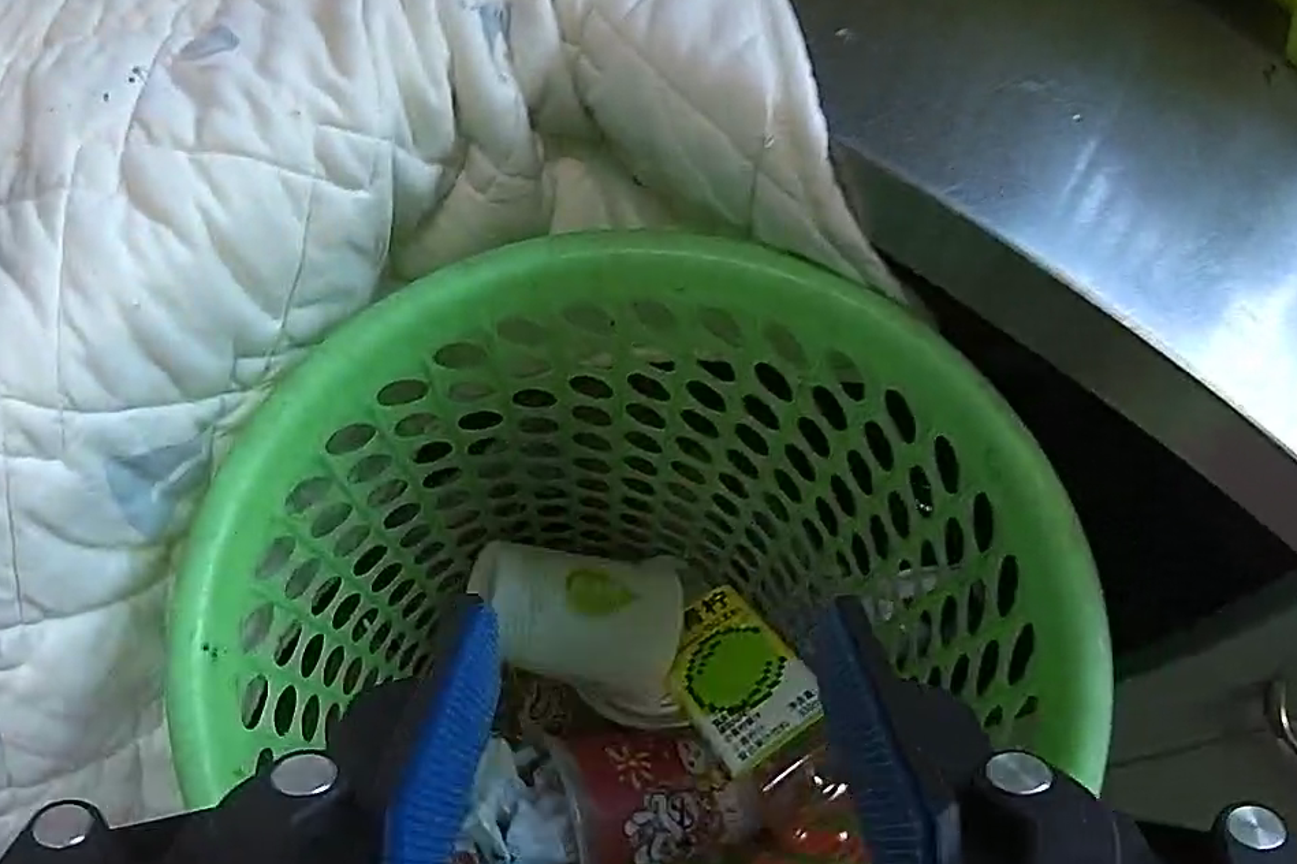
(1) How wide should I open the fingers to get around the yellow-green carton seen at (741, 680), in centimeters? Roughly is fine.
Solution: Roughly 5cm
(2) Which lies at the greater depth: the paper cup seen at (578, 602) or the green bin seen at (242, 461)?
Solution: The paper cup
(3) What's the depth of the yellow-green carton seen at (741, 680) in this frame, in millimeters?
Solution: Roughly 340mm
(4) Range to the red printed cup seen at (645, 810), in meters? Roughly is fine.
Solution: Roughly 0.33m
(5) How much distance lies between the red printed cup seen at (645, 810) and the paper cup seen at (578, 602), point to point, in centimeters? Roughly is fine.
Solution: Roughly 10cm
